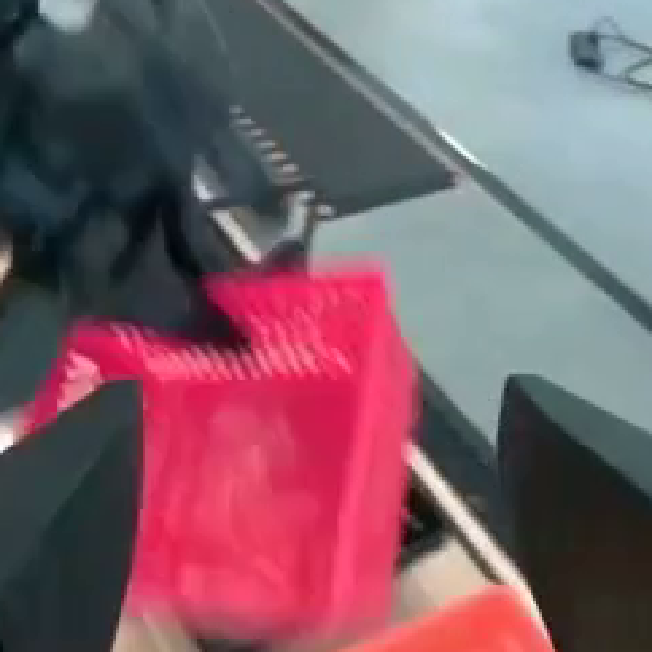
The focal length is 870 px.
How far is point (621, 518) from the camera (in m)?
0.079
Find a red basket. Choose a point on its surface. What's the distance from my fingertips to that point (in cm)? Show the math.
Where the fingertips would meet: at (329, 413), depth: about 10.9 cm
Red basket: at (316, 494), depth: about 24.7 cm
Forward = object depth - fingertip depth = 24.7 - 10.9 = 13.8 cm
Right of the fingertips: about 1.0 cm
Down from the fingertips: about 4.6 cm
Straight-line distance = sqrt(forward^2 + right^2 + down^2) = sqrt(13.8^2 + 1.0^2 + 4.6^2) = 14.6 cm
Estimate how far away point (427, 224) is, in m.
2.313
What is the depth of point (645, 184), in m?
2.590
